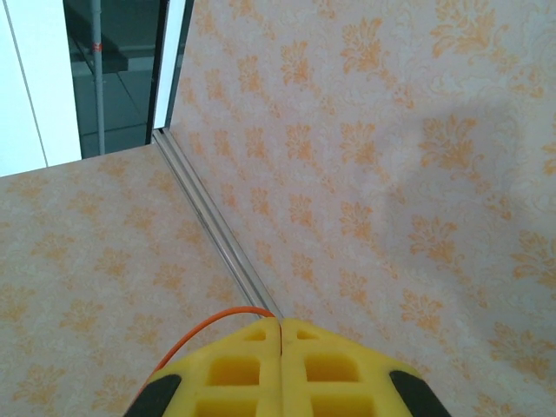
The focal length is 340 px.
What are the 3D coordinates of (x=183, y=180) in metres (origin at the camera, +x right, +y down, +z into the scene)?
(-0.193, -0.050, 0.670)

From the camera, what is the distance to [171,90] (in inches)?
84.53

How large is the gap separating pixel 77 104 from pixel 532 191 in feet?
8.442

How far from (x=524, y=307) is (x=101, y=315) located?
0.541 m

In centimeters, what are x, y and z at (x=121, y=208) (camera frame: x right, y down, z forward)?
(-29.3, 0.6, 61.7)

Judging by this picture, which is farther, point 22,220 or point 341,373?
point 22,220

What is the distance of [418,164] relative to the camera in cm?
31.9

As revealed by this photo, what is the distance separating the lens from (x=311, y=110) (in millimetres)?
401

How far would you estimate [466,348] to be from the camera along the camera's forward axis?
340mm

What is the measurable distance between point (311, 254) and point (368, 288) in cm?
9.8

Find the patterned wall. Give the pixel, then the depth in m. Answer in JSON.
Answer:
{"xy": [391, 174], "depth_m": 0.345}

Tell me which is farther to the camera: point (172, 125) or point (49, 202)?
point (172, 125)

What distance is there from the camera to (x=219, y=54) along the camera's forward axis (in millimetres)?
502

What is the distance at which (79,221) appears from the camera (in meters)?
0.577

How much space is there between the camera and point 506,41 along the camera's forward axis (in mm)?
239

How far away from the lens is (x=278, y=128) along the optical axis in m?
0.456

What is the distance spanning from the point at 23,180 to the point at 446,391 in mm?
705
